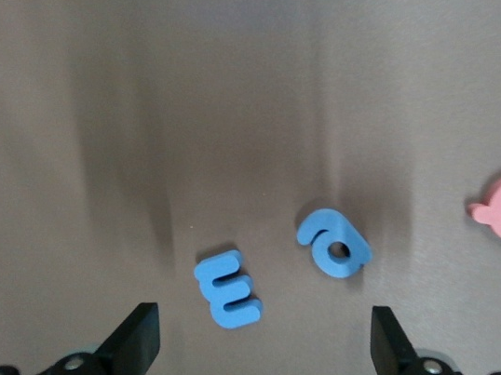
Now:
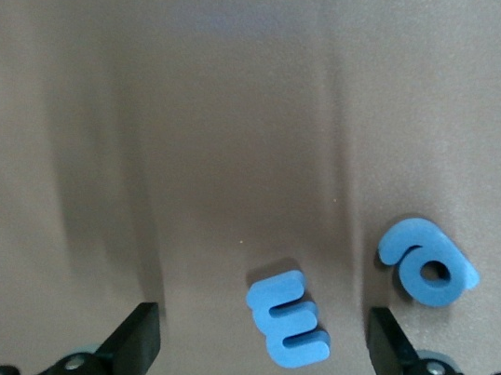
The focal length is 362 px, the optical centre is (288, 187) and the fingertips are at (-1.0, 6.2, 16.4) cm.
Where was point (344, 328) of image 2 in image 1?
[273, 295]
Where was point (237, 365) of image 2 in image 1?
[189, 327]
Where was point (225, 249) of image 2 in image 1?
[180, 233]
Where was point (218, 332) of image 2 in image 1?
[173, 300]
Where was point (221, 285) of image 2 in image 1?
[175, 262]
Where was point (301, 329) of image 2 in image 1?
[237, 296]
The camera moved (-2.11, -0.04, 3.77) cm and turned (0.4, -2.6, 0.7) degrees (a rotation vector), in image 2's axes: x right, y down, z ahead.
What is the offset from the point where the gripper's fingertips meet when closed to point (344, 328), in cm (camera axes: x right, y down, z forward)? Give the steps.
In image 1: (273, 295)
Lens distortion: small
Without the rotation = (273, 295) rotated by (-0.4, 2.6, -0.7) degrees = (291, 298)
Disparity in x = 291 − 344 = -53 px
Pixels from centre = 291 − 288 = 3 px
Depth = (focal length × move right − pixels from centre × move ahead) ÷ disparity = (362 × (-2.11) − 3 × 3.77) ÷ (-53) = (-763.82 − 11.31) ÷ (-53) = -775.13 ÷ (-53) = 14.6 cm
Right of the camera = (x − centre x) × depth ÷ focal length = (344 − 288) × 14.6 ÷ 362 = 2.3 cm
Down from the camera = (y − centre y) × depth ÷ focal length = (328 − 187) × 14.6 ÷ 362 = 5.7 cm
From the fingertips = (right, down, depth) − fingertips = (2.3, 5.7, 14.6) − (-1.0, 6.2, 16.4) = (3.3, -0.5, -1.8) cm
Between the fingers? maybe
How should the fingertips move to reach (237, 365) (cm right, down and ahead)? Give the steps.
In image 1: (189, 327)
Lens distortion: small
Without the rotation = (189, 327) rotated by (-0.4, 2.6, -0.7) degrees = (208, 329)
Disparity in y = 329 − 365 = -36 px
Pixels from centre = 329 − 187 = 142 px
Depth = (focal length × move down − pixels from centre × move ahead) ÷ disparity = (362 × (-0.04) − 142 × 3.77) ÷ (-36) = (-14.48 − 535.34) ÷ (-36) = -549.82 ÷ (-36) = 15.3 cm
Right of the camera = (x − centre x) × depth ÷ focal length = (237 − 288) × 15.3 ÷ 362 = -2.2 cm
Down from the camera = (y − centre y) × depth ÷ focal length = (365 − 187) × 15.3 ÷ 362 = 7.5 cm
From the fingertips = (right, down, depth) − fingertips = (-2.2, 7.5, 15.3) − (-1.0, 6.2, 16.4) = (-1.2, 1.3, -1.1) cm
Between the fingers? maybe
